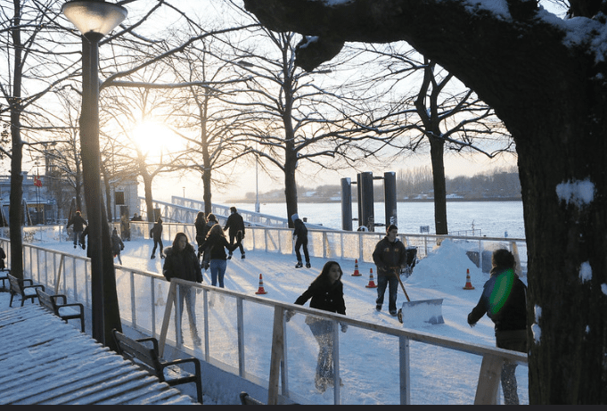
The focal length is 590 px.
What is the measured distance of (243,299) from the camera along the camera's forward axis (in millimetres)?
5566

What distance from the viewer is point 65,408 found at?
2.98 meters

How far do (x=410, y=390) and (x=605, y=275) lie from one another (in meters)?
1.63

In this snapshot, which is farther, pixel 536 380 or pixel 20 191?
pixel 20 191

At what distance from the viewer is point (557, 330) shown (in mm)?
2604

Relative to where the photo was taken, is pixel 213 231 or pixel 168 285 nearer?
pixel 168 285

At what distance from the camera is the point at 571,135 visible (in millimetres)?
2527

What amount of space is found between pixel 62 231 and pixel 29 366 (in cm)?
3153

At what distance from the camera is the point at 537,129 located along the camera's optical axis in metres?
2.62

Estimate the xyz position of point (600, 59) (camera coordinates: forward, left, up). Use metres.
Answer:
(2.50, -1.25, 0.62)

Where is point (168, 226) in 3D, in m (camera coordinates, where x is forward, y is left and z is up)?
(27.47, 6.27, -0.99)

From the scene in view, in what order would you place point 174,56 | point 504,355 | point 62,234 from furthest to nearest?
point 62,234
point 174,56
point 504,355

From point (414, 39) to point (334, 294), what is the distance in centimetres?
384

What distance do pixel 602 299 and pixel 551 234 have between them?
0.33 m

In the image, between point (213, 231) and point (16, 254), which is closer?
point (213, 231)

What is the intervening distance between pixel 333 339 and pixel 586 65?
2.58 meters

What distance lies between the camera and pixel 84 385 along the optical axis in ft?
14.3

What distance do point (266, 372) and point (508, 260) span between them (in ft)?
7.66

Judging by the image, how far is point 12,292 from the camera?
419 inches

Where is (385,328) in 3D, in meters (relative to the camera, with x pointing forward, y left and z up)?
(3.85, -0.53, -0.80)

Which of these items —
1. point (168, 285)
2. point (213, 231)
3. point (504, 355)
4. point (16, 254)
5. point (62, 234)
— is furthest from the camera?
point (62, 234)

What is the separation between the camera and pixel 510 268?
5.16 meters

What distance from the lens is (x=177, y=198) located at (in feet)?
212
